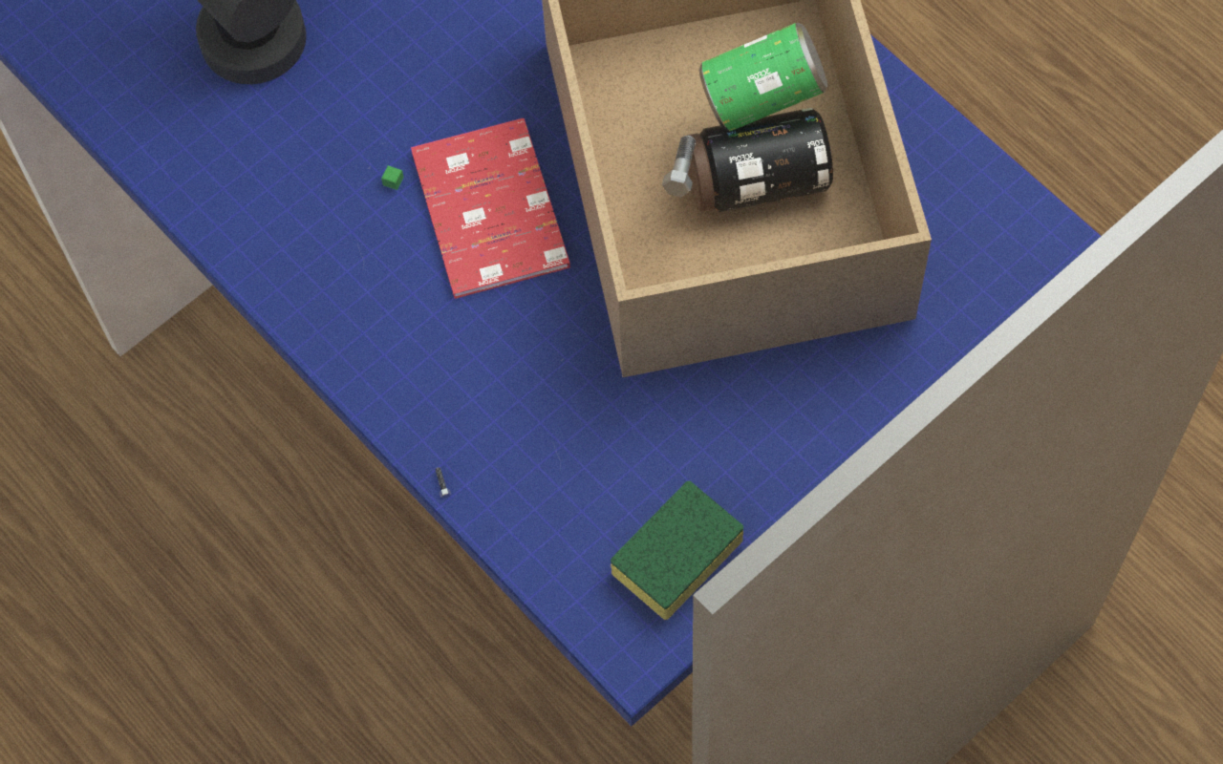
**From this vantage point, how far off is the sponge located at 676,549 (m)? Just the number.**
2.28

**Give the depth of the bolt located at 681,166 relative to the camera. Use m. Just the number.**
2.37

**Estimate how far from the lens pixel 976,199 is. Use m. Just the number.**
2.47

**How far from the block located at 392,178 is pixel 574,685 (m)? Just the number.**
0.95

